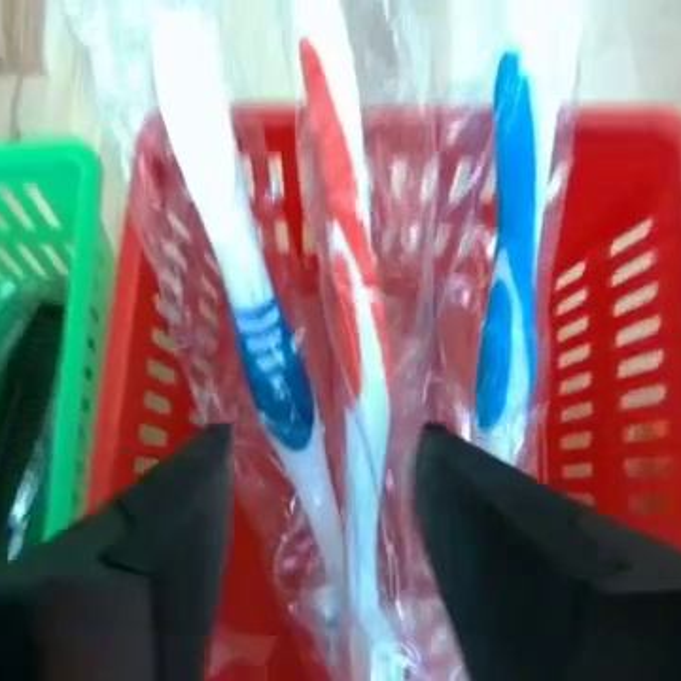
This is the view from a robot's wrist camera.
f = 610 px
> Say someone nudges the red basket at pixel (x=640, y=426) straight away from the middle of the picture. Would it slide left or right?
right
> Would the red basket at pixel (x=640, y=426) sit on the right once the photo is rotated through 180 degrees?
no
